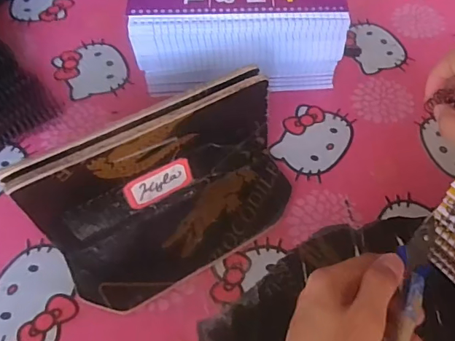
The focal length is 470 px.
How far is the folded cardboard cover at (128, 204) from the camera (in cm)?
37.4
